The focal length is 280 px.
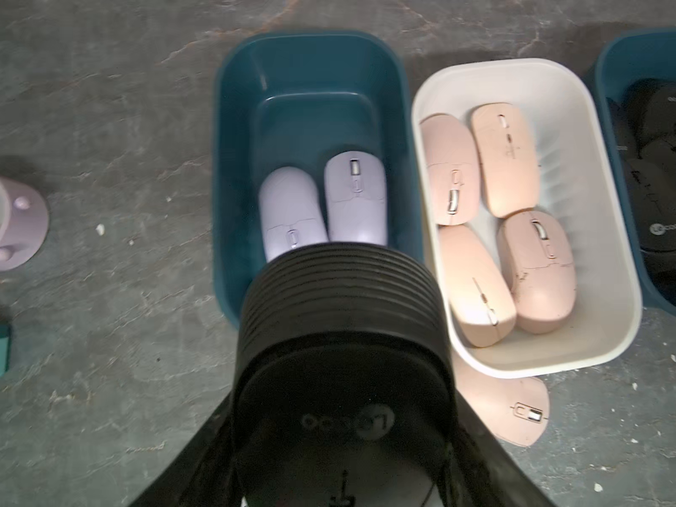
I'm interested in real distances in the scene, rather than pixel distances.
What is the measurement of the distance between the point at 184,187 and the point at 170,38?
0.164 meters

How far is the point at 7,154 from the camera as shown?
11.77 inches

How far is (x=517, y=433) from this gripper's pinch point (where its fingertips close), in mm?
235

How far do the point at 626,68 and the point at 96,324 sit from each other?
579 millimetres

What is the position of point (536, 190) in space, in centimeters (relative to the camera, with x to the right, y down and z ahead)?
(19.6, -5.9, 27.4)

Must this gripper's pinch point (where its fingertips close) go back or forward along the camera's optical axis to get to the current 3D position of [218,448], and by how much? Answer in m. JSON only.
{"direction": "back", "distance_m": 0.022}

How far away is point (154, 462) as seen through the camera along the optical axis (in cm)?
27.1

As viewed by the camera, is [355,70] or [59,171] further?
[59,171]

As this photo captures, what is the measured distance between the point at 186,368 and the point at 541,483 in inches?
13.82

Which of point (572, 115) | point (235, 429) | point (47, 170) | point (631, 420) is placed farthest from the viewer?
point (47, 170)

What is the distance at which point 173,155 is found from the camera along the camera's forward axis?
29.9cm

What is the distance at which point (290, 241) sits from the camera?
0.834 feet

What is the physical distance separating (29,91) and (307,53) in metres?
0.309

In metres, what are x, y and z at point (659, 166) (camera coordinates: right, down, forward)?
(0.294, -0.074, 0.251)

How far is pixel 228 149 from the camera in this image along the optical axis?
0.807ft

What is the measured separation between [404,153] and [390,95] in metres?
0.065

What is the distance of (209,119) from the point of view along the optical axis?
303 millimetres

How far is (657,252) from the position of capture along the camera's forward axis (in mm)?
232

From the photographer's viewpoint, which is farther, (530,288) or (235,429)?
(530,288)

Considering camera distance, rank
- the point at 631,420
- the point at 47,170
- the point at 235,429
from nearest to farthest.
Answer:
the point at 235,429, the point at 631,420, the point at 47,170

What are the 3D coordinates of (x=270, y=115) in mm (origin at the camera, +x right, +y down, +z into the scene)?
(-72, -137, 298)

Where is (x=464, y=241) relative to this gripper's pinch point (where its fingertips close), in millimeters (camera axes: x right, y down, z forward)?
(117, -58, 167)

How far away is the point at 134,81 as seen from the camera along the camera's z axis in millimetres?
307

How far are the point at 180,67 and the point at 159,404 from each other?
32.7cm

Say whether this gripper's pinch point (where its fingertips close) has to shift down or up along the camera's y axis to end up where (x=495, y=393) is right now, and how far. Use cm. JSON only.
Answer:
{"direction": "down", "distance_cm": 6.5}

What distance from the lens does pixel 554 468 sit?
27.3 cm

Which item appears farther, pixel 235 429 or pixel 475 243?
pixel 475 243
